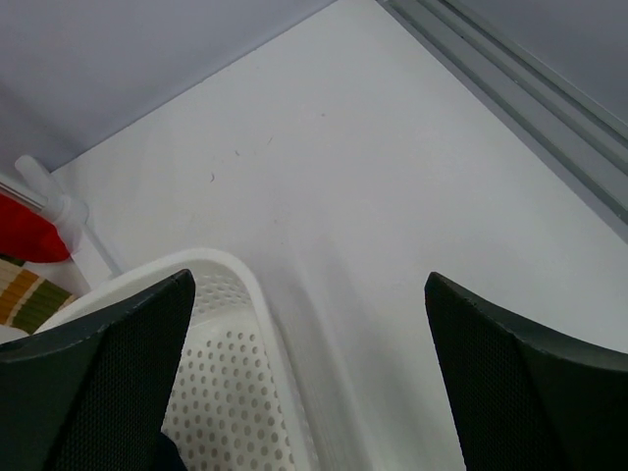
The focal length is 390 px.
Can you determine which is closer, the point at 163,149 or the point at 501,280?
the point at 501,280

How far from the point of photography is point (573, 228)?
0.959 feet

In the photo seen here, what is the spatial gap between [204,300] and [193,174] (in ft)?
0.66

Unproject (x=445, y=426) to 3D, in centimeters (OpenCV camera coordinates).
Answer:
(8.9, 13.0, 26.0)

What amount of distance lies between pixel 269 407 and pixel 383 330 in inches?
4.29

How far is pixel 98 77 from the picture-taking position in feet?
1.81

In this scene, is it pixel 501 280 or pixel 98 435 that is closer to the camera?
pixel 98 435

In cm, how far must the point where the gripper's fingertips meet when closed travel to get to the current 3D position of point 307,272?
20.6

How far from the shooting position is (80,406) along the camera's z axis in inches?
3.09

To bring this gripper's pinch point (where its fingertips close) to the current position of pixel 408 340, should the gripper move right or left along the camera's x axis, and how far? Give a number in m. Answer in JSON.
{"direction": "right", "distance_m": 0.075}

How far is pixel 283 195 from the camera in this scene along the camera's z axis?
410mm

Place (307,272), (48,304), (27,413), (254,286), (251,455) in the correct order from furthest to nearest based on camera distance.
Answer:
1. (48,304)
2. (307,272)
3. (251,455)
4. (254,286)
5. (27,413)

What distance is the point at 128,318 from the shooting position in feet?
0.32

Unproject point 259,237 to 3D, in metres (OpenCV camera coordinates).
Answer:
(-0.057, 0.003, 0.393)

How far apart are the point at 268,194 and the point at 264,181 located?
0.02 metres

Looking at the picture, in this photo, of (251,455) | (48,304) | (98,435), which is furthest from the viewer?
(48,304)

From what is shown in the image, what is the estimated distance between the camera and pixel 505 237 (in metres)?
0.31

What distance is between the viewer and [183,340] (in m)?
0.14

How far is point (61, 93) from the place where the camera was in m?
0.55

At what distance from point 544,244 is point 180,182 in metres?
0.40

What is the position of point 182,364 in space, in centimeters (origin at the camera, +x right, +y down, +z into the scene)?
(-12.1, 11.8, 34.8)

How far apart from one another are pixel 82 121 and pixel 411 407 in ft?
2.01

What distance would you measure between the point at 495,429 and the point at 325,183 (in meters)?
0.32

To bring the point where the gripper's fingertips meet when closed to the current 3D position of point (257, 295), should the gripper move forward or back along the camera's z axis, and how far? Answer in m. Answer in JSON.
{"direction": "forward", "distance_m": 0.108}

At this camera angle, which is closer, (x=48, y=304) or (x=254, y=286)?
(x=254, y=286)

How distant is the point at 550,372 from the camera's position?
0.07m

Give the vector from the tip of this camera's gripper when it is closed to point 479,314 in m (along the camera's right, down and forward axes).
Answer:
(0.046, 0.003, -0.048)
